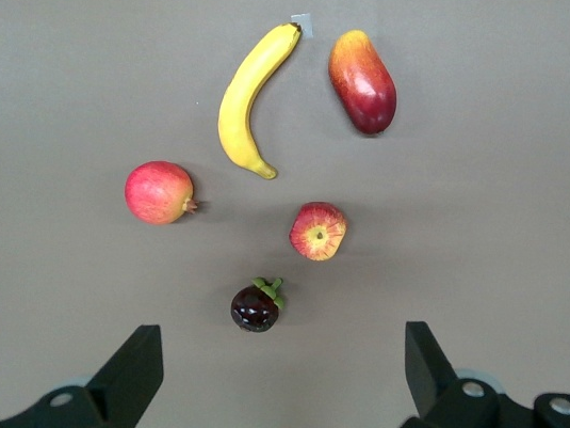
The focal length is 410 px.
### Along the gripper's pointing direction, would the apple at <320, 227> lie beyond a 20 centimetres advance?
yes

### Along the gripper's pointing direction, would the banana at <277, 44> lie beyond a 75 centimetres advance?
no

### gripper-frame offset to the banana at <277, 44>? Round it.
left 0.03 metres, then up 0.19 metres, then forward 0.33 metres

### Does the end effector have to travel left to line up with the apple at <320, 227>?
no

